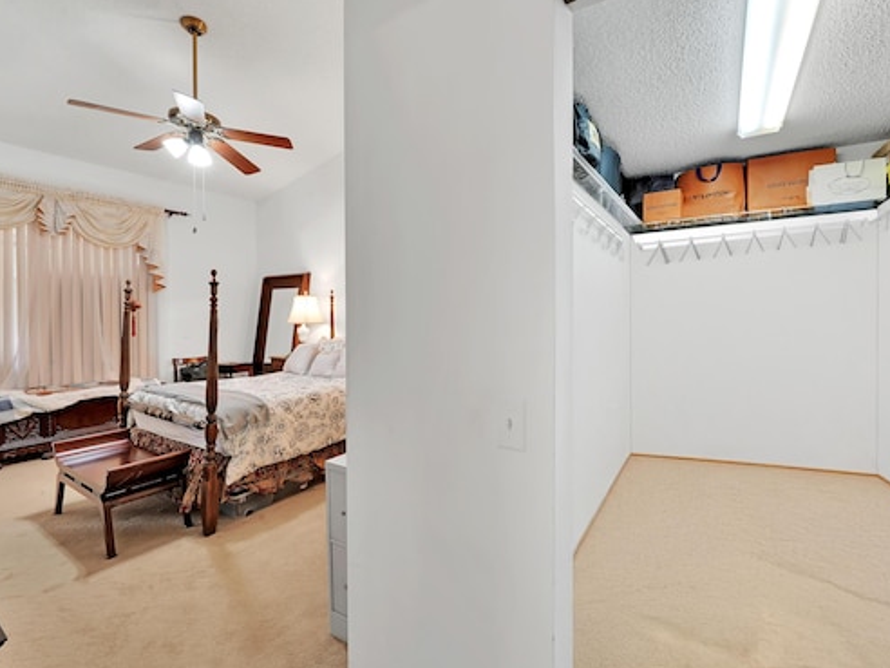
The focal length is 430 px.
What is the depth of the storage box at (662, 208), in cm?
359.8
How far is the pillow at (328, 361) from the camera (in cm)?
416.0
